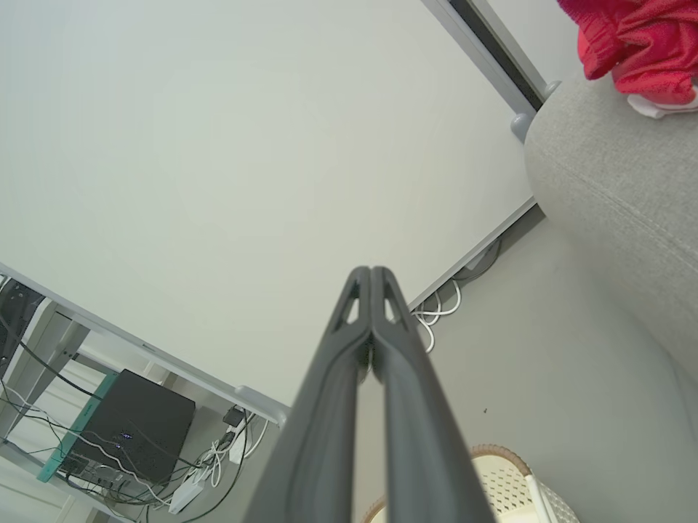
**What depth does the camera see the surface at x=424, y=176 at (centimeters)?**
Looks like 72.2 cm.

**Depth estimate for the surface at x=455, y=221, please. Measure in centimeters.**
Looks like 77.3 cm.

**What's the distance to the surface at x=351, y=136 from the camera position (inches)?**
I'd say 26.9 in.

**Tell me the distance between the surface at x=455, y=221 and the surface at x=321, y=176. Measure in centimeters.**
approx 30.5 cm

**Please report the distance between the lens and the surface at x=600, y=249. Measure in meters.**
The surface at x=600, y=249 sits about 0.296 m away.

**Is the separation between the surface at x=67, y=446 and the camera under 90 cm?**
no

